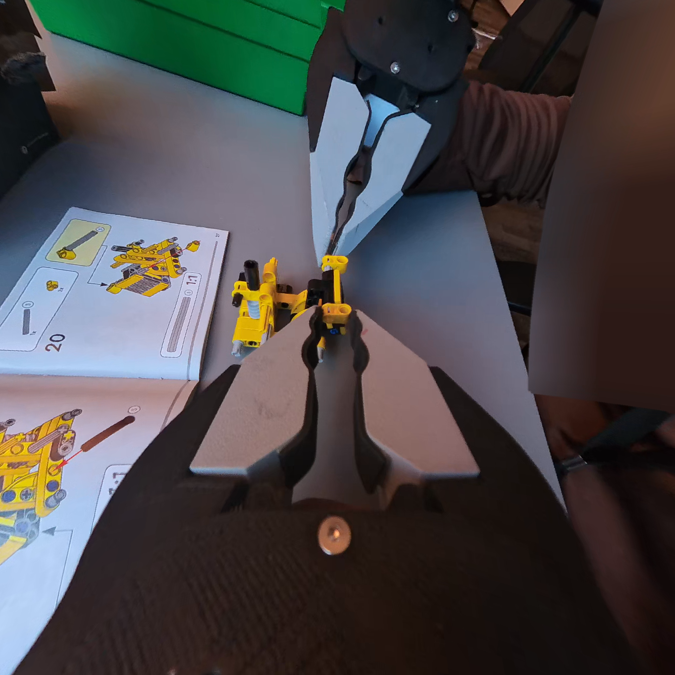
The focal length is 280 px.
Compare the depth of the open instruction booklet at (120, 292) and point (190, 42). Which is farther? point (190, 42)
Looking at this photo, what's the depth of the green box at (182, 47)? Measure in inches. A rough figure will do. 11 inches
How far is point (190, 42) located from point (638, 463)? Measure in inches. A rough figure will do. 21 inches
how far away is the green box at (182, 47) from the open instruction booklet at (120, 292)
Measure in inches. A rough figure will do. 11 inches
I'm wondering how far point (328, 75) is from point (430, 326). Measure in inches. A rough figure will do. 7 inches
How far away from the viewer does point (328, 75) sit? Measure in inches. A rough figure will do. 6 inches
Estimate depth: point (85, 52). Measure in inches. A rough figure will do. 11 inches
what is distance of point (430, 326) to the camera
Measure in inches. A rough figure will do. 9 inches
